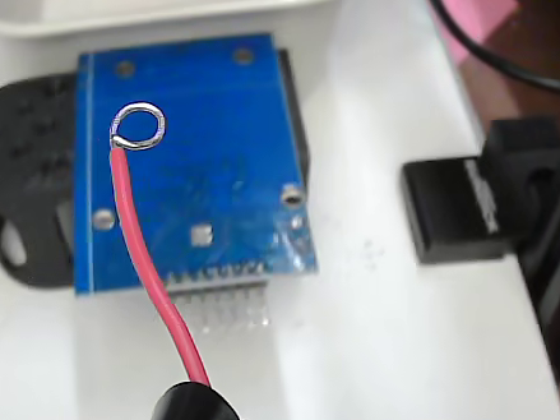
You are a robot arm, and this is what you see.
| the black block at [464, 210] depth estimate | 41 cm |
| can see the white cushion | no |
| pixel of the blue circuit board | [223, 146] |
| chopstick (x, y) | not in this picture |
| shallower of the spot at pixel [98, 226] and the spot at pixel [235, 358] | the spot at pixel [98, 226] |
